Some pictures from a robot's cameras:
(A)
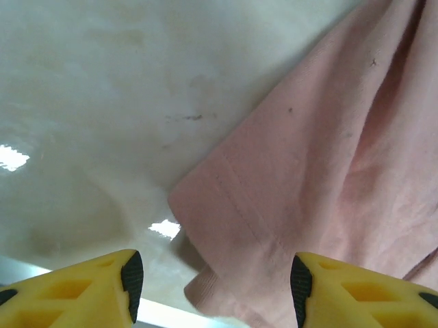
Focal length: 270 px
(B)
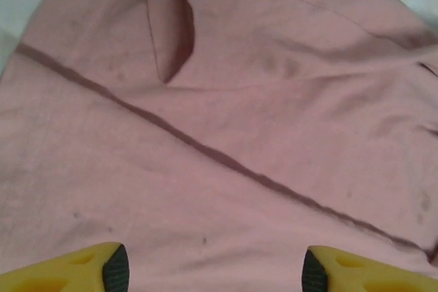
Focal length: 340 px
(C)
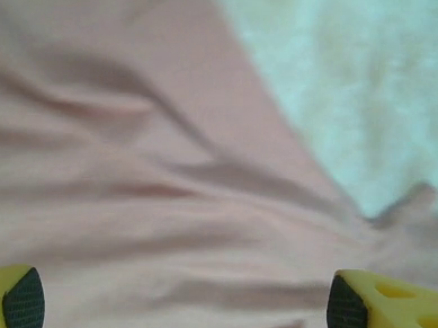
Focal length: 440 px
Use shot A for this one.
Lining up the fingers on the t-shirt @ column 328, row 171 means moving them 4.9 cm to the right and 1.8 cm up.
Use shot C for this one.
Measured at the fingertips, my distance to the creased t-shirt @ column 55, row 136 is 13.7 cm.
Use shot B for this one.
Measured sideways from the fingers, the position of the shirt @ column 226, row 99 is 0.7 cm to the right.
